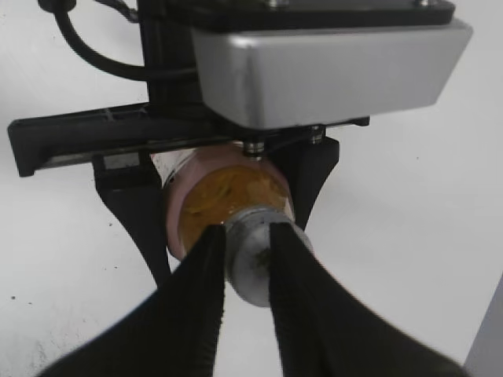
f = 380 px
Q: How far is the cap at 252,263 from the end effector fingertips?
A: About 0.9cm.
